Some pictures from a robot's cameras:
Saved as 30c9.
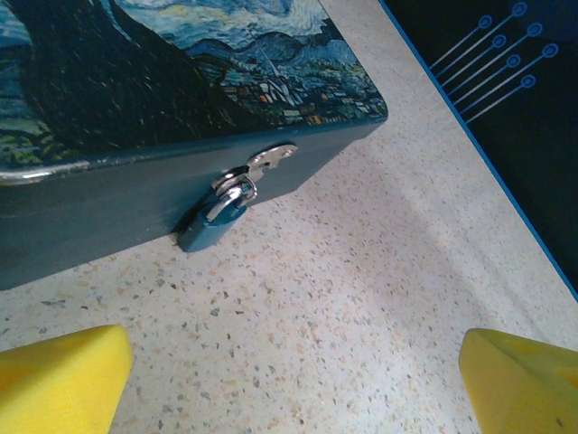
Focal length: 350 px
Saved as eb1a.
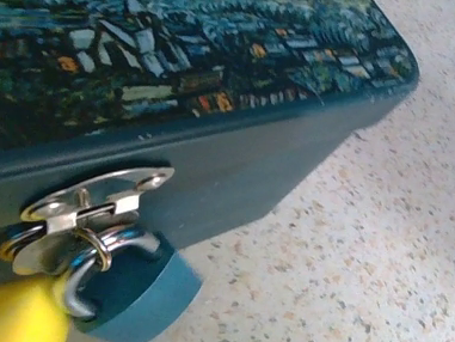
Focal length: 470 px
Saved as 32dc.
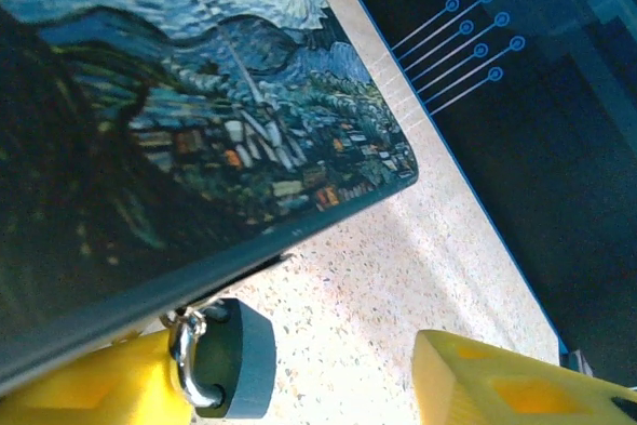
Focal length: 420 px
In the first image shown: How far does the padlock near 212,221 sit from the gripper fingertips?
0.065m

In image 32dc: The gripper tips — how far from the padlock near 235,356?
0.017m

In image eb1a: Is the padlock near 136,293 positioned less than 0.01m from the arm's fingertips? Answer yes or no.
no

